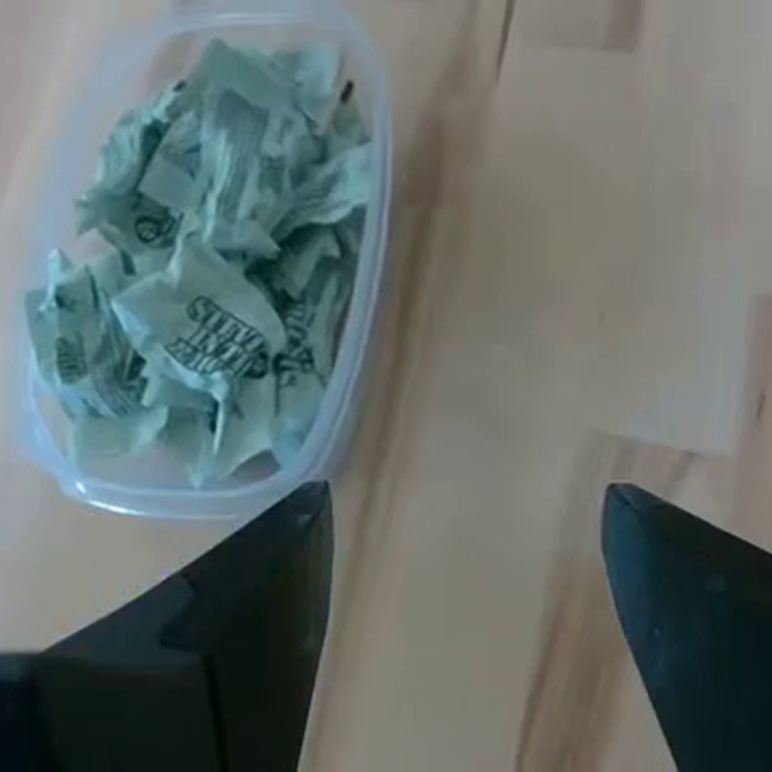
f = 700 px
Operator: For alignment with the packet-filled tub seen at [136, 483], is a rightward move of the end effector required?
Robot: no
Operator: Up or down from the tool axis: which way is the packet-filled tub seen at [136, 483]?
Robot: down
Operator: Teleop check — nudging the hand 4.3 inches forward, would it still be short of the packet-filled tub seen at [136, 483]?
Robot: no
